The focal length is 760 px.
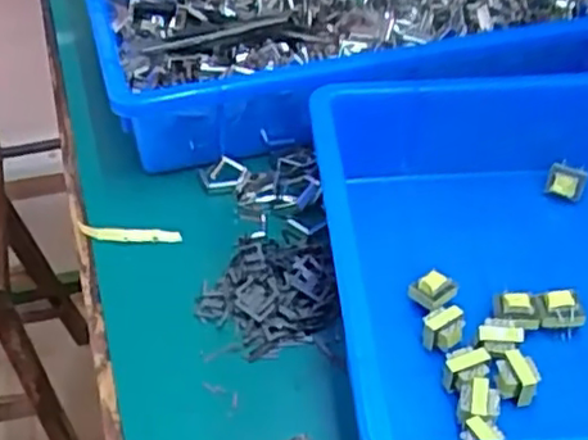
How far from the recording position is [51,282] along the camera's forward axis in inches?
45.66

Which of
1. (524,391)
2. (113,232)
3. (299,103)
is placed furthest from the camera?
(299,103)

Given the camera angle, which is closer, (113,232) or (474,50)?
(113,232)

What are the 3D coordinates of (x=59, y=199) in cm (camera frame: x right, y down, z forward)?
(-49.6, -4.3, 159.0)

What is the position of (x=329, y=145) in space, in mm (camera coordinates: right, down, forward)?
(20, -42, 442)

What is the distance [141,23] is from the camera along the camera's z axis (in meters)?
0.52

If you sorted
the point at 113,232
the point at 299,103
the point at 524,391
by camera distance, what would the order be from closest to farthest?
the point at 524,391, the point at 113,232, the point at 299,103

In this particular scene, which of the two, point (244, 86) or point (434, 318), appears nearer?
point (434, 318)

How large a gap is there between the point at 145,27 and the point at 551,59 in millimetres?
263

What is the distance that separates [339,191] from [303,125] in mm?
58

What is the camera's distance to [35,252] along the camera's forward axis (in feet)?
3.65

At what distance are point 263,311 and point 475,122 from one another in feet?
0.55

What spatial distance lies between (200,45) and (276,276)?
0.548ft

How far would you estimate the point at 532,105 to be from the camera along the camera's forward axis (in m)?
0.43

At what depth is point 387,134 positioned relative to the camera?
1.449 ft

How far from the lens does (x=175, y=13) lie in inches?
20.47

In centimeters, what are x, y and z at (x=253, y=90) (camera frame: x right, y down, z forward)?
(-2.4, -7.4, 44.1)

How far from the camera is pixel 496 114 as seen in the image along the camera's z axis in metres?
0.44

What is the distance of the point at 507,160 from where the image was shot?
17.95 inches

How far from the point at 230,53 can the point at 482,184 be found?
0.18m

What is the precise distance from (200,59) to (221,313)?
180 mm

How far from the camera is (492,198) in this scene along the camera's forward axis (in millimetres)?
451
